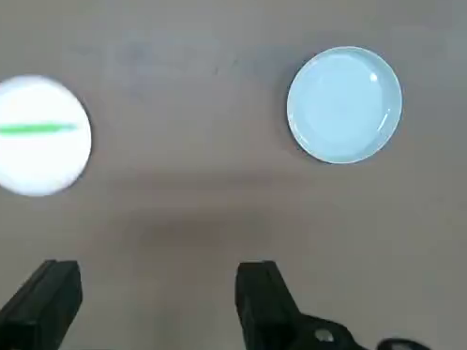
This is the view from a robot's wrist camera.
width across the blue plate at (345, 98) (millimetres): 187
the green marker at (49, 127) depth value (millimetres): 575
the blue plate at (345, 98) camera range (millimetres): 587
